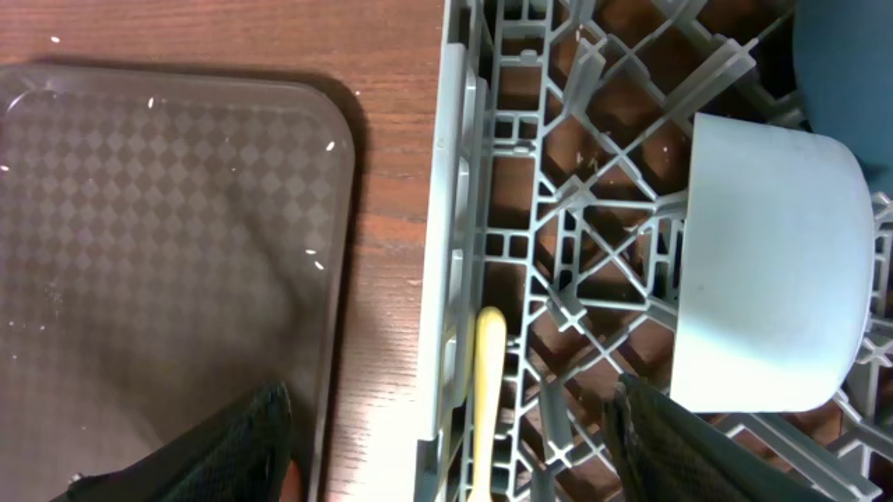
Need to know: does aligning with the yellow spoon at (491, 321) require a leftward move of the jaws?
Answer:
No.
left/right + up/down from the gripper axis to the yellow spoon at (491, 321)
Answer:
The gripper should go 26 mm to the right and 66 mm down.
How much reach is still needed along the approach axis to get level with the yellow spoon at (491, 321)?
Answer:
134 mm in the pointing direction.
